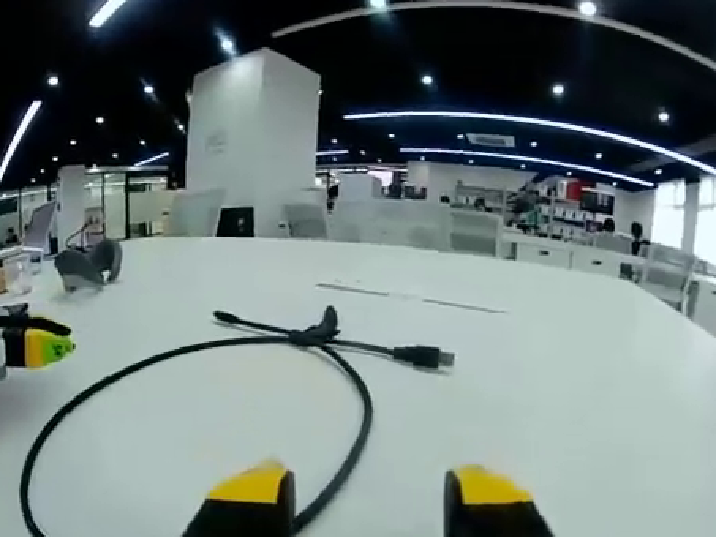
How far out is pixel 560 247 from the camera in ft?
6.50

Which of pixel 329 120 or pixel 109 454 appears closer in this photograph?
pixel 109 454

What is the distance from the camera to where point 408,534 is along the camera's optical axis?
103mm

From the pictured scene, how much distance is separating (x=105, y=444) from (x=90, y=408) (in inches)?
1.95

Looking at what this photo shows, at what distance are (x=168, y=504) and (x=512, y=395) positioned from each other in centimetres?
22.9

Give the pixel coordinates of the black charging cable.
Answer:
(315, 337)

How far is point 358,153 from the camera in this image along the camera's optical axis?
5.85 meters

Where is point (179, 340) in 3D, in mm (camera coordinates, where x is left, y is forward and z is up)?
(177, 290, -66)

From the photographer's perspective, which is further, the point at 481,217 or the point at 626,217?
the point at 626,217

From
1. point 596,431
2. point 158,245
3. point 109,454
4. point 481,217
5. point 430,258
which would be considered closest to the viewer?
point 109,454

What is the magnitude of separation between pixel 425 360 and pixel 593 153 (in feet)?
22.19

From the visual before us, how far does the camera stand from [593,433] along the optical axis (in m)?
0.16

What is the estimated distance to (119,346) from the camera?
0.26 m

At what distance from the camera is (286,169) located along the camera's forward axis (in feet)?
10.24

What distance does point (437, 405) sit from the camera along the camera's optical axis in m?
0.20

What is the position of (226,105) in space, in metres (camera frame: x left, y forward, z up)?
(1.233, 2.730, 1.591)

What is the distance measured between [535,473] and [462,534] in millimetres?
100

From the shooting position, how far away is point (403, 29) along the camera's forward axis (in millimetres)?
2676
